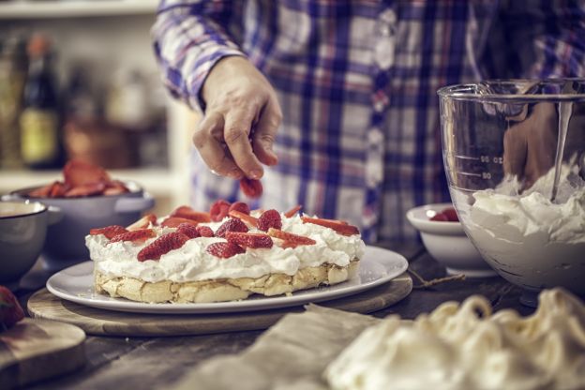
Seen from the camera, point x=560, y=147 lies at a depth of 103.9 cm.
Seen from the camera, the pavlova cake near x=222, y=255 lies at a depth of 107.4 cm.
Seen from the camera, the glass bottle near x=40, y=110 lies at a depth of 221.8 cm.
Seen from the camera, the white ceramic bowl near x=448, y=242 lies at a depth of 119.0 cm.
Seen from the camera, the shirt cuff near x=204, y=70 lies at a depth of 134.5 cm.
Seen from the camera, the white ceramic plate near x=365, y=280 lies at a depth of 112.6 cm.
